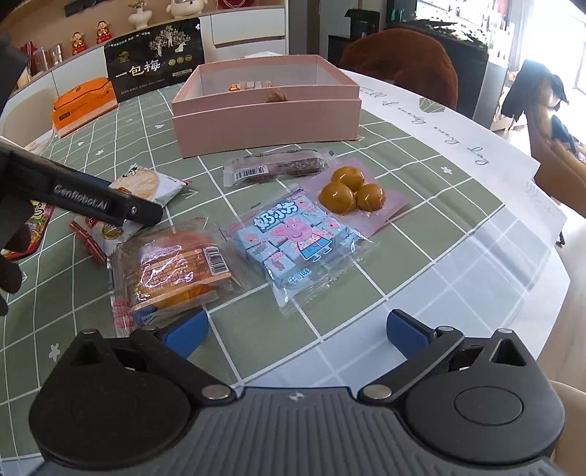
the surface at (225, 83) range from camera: 0.370m
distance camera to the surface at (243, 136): 0.266m
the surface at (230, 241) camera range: 0.192m
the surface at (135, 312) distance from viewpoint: 0.127m
